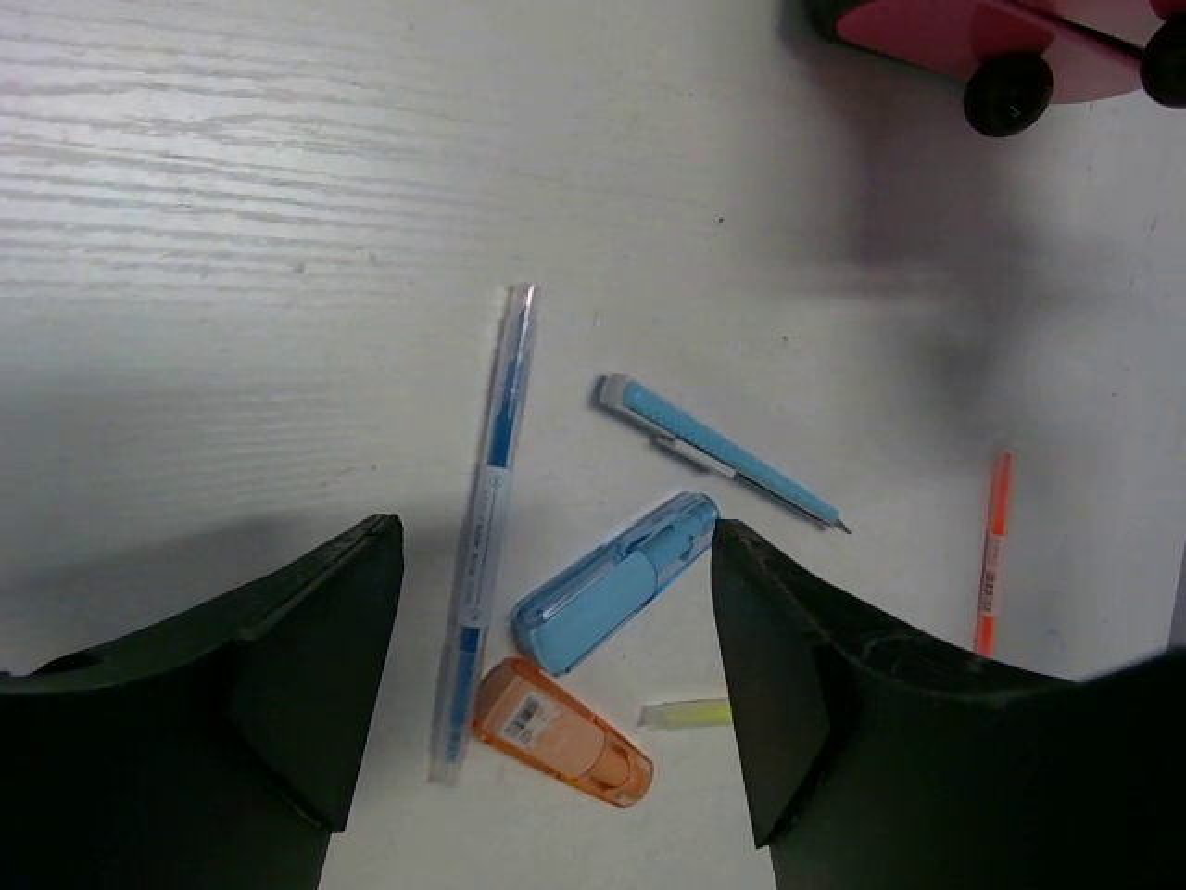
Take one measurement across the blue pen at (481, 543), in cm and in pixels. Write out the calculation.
Actual size ≈ 15.5 cm
Endpoints: (443, 783), (522, 287)
Apparent size = √((522 - 443)² + (783 - 287)²) = 502 px
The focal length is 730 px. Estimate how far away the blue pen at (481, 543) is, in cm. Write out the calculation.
Distance from the camera = focal length · actual size / apparent size = 730 · 15.5 / 502 = 22.5 cm
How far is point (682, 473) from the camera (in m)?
0.265
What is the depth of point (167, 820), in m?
0.068
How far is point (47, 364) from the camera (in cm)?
15.4
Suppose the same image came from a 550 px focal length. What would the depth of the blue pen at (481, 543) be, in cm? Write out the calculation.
Distance from the camera = focal length · actual size / apparent size = 550 · 15.5 / 502 = 17.0 cm
